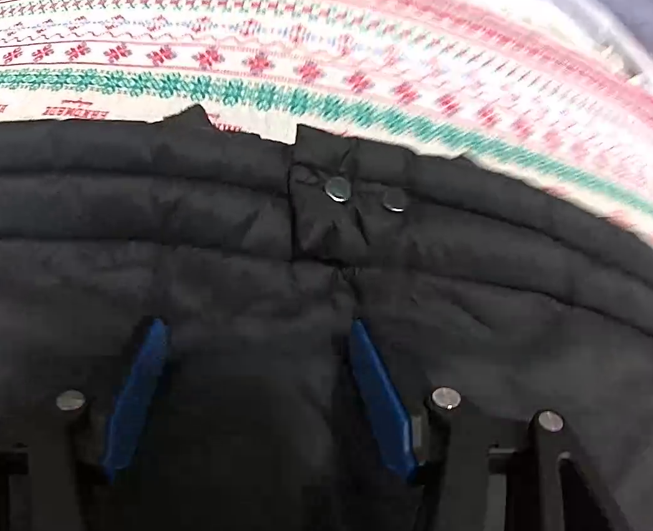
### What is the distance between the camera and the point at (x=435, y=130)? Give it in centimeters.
18.9

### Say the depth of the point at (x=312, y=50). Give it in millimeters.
192

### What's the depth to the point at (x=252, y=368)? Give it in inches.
4.5

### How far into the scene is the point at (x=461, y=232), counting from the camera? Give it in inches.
5.4

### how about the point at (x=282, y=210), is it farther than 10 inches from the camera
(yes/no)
No

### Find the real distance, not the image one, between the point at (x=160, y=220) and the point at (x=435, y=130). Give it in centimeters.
14.5

